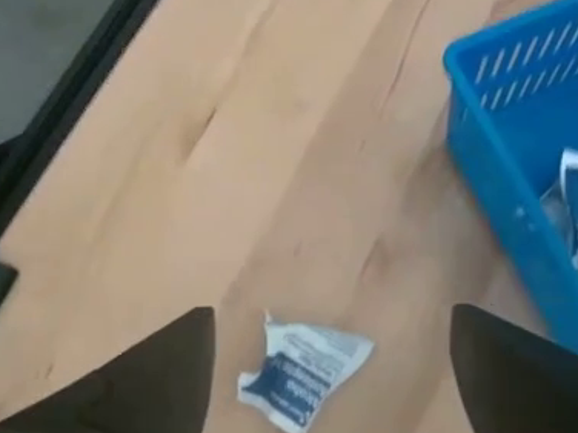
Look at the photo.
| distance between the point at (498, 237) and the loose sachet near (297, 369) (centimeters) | 10 |
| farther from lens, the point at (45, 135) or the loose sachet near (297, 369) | point at (45, 135) |
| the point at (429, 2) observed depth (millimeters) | 251 |
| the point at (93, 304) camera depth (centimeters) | 22 |
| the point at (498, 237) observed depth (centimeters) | 21 |
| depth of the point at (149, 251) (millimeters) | 223 |
